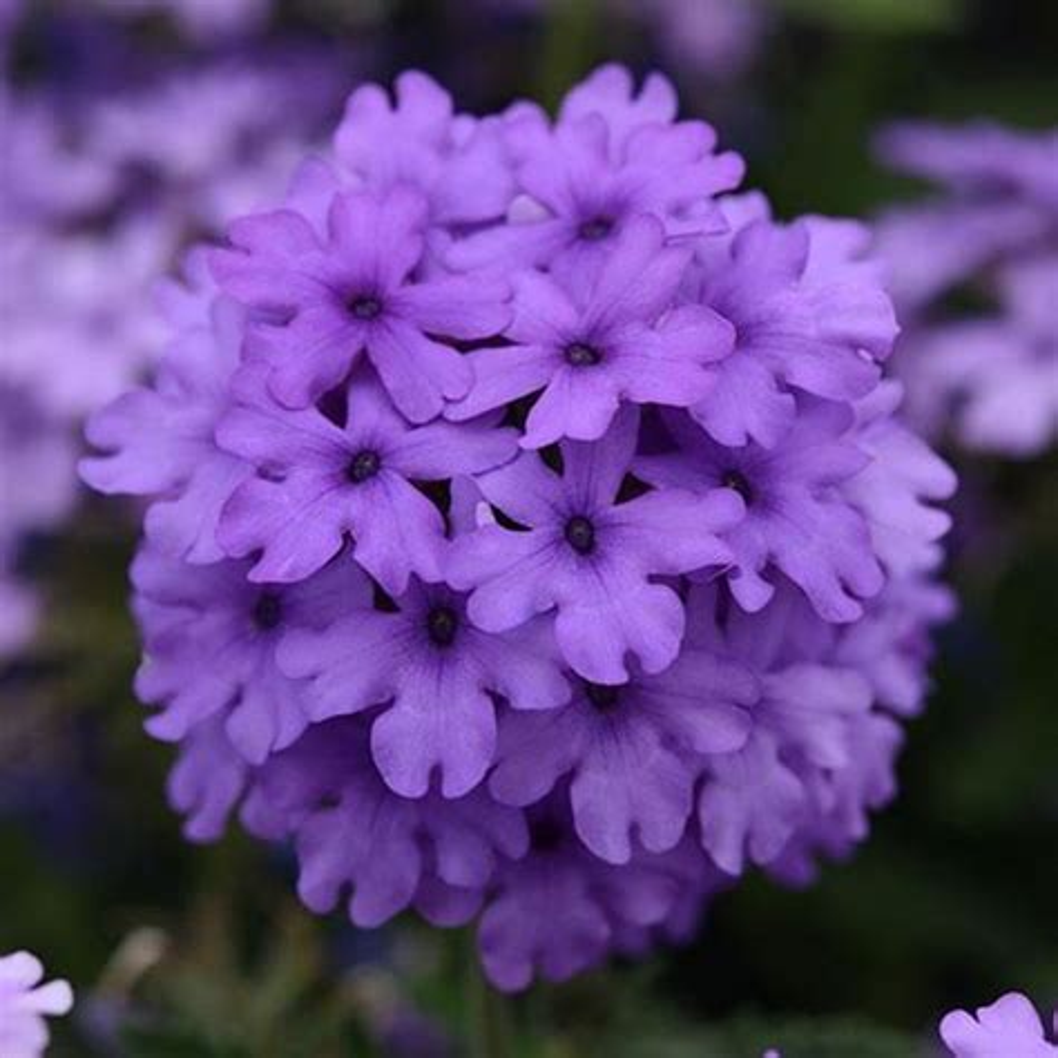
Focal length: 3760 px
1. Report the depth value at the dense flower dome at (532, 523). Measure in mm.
About 258 millimeters.
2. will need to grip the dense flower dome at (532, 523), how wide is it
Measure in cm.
About 6.3 centimeters.
